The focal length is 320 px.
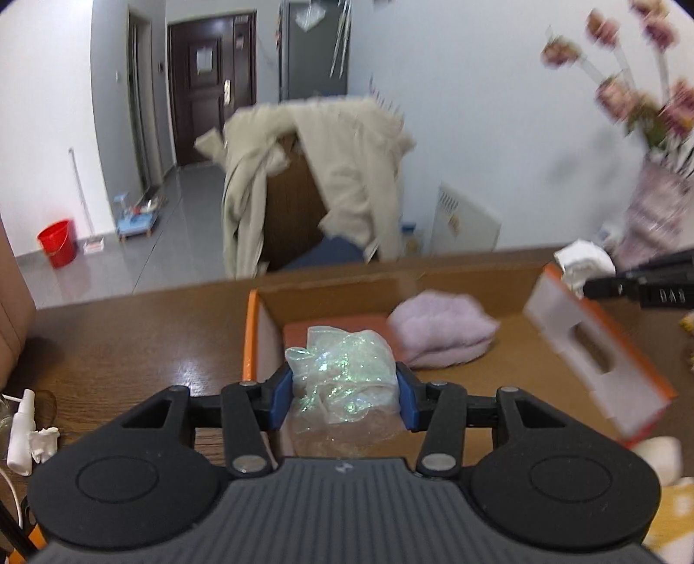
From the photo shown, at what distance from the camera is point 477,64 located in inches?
35.36

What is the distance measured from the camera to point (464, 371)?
0.288 m

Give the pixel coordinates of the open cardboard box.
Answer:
(477,286)

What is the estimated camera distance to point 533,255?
495 millimetres

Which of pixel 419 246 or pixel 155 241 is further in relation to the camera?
pixel 155 241

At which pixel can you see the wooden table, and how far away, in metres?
(130,339), 0.307 metres

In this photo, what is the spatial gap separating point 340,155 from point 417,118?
0.841m

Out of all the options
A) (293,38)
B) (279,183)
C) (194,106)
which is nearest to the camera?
(279,183)

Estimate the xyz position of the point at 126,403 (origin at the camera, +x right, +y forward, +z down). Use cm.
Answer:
(-20.5, 23.8, 10.6)

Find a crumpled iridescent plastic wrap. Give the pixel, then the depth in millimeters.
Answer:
(343, 373), 133 millimeters

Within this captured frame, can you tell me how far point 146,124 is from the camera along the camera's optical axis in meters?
2.793

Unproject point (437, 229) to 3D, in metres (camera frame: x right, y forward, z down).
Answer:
(0.408, 1.408, -0.273)

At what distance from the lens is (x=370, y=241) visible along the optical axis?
0.916 meters

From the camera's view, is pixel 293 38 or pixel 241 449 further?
pixel 293 38

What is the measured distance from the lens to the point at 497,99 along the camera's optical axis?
0.867 meters

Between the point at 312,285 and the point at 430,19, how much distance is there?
150.3 cm

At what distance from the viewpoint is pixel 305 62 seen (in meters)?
2.156

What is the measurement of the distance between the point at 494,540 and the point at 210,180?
150.71 inches

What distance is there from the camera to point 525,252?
50.1cm

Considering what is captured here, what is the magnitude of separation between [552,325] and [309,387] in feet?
1.040
